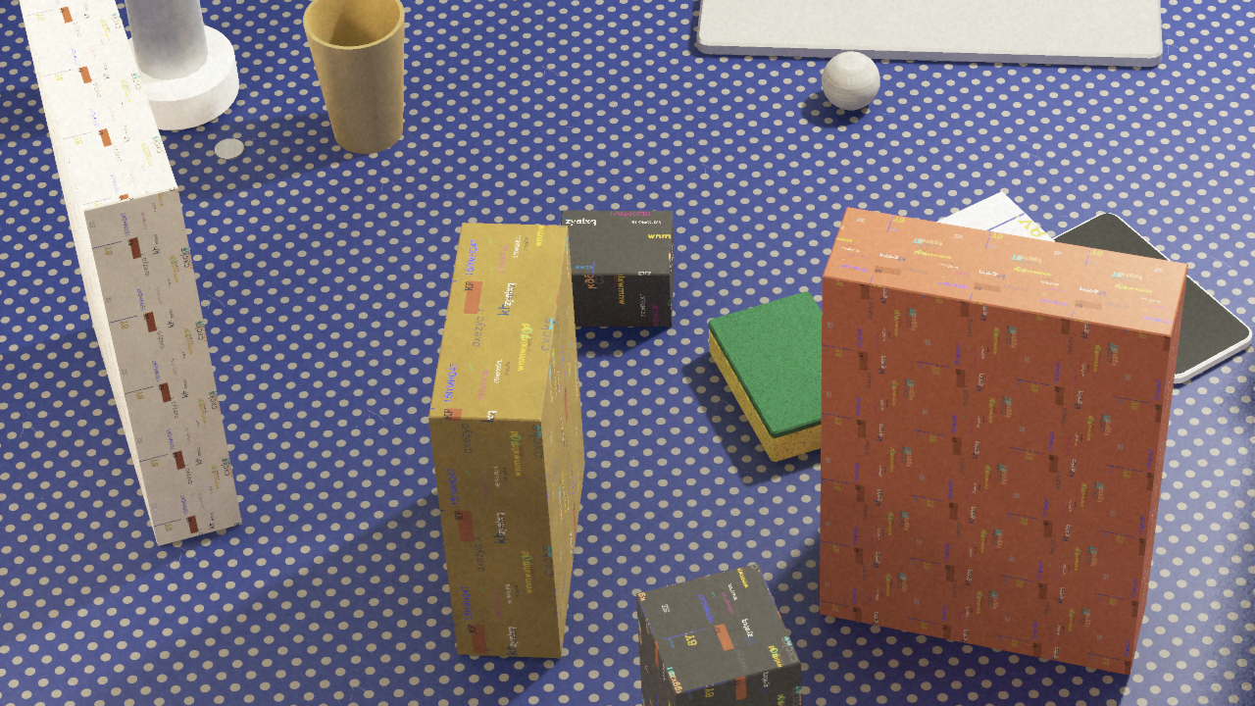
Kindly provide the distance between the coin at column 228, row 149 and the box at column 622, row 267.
0.34 m
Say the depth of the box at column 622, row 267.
2.03 m
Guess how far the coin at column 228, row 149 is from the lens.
2.19 m
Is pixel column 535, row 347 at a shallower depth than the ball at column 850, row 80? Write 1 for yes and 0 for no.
1
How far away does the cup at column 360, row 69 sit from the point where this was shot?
2.12 m
